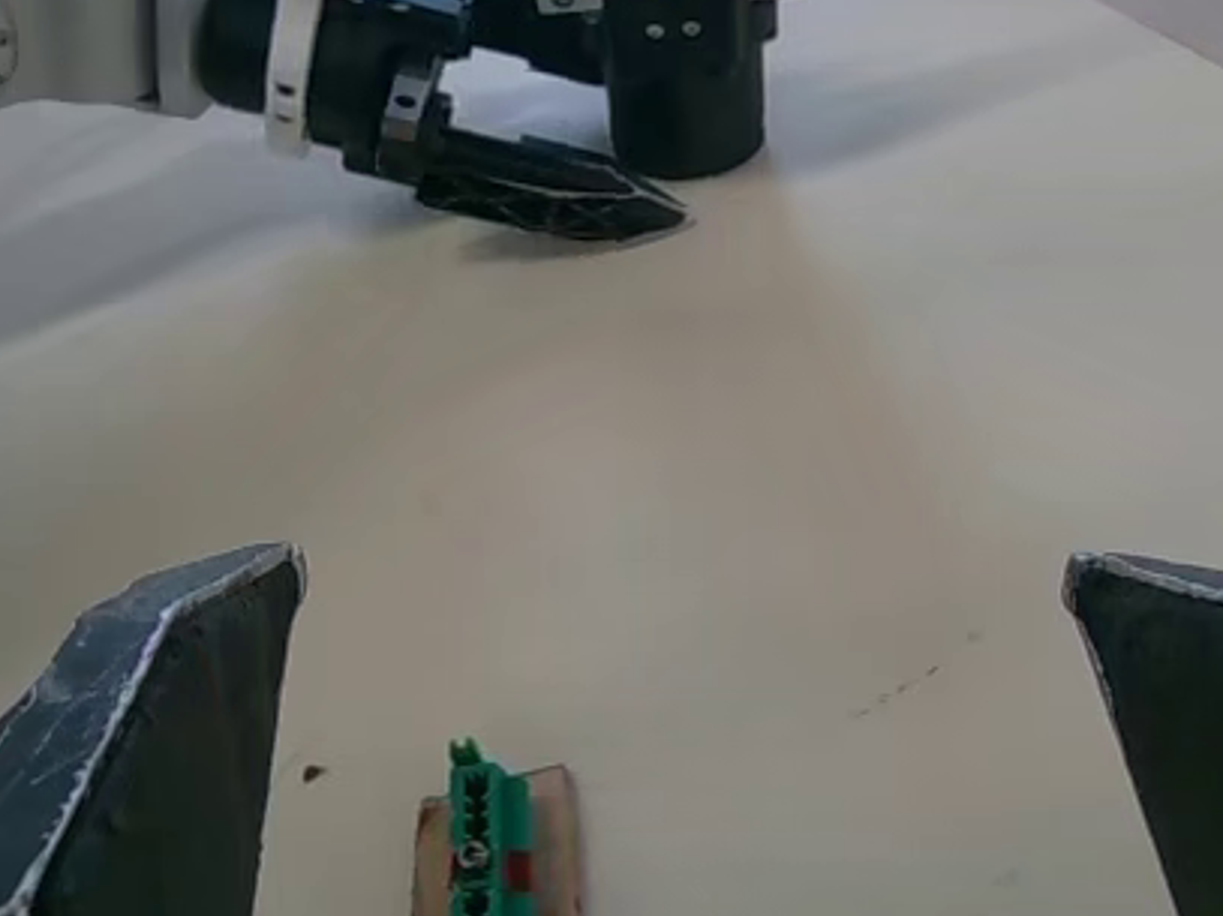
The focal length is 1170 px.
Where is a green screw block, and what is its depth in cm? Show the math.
Position in the image: (491, 821)
Edges: (452, 900), (533, 900)
Size in the image = 533 - 452 = 81 px
Physical size ~ 1.3 cm
Depth = focal length * physical size / size in the image = 1170 * 1.3 / 81 = 18.8 cm
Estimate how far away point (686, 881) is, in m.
0.19
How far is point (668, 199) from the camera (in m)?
0.32
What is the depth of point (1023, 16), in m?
0.38
